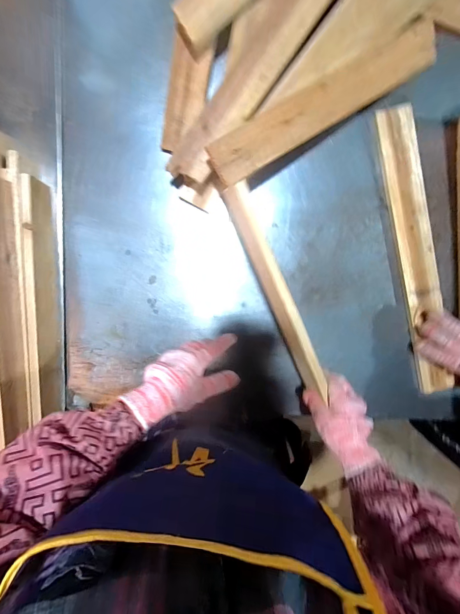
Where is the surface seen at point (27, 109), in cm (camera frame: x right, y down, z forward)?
(-32.7, -31.8, 49.7)

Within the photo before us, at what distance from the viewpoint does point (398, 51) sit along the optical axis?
467mm

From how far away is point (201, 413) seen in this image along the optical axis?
1.576 feet

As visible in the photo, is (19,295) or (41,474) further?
(19,295)

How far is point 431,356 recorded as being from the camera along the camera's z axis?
0.519 metres

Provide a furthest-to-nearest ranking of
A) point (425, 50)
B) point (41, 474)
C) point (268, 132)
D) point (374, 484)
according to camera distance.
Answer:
point (425, 50), point (268, 132), point (374, 484), point (41, 474)

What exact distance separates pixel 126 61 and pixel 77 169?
0.190 metres

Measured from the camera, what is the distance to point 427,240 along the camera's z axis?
52.9 cm

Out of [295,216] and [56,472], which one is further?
[295,216]

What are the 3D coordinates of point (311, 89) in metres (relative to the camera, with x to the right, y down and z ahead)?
(0.117, -0.312, 0.441)

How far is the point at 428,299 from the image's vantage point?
0.539 metres

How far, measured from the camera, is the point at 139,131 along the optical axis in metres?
0.509

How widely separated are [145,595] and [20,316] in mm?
457

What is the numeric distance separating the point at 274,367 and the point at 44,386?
1.298ft

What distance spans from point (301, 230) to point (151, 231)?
0.263m

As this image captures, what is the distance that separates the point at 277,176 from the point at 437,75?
0.326 metres

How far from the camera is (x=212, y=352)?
431 millimetres

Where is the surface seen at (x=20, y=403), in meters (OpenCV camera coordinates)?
(-0.331, 0.152, 0.486)

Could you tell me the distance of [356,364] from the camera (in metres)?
0.577

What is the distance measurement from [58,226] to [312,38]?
1.595ft

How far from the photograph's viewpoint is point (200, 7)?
0.429 metres

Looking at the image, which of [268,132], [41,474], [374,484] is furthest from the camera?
[268,132]

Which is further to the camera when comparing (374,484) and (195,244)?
(195,244)
